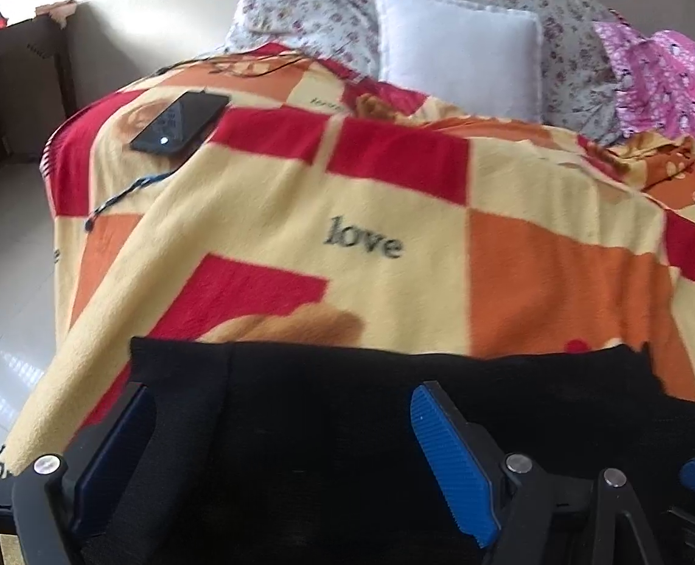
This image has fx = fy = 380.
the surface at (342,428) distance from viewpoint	5.7 in
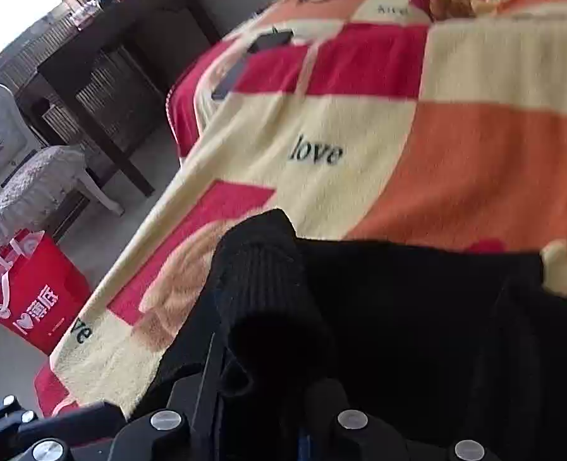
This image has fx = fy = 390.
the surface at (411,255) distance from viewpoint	7.3 in
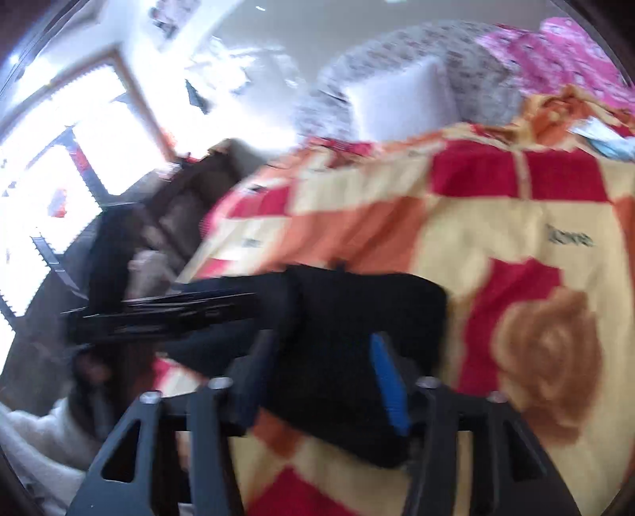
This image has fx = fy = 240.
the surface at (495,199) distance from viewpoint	8.6 in
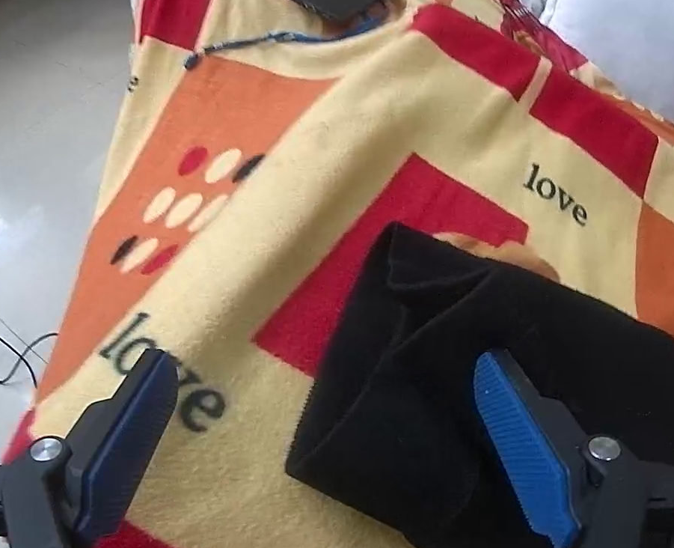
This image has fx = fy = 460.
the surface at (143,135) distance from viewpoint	17.0 in
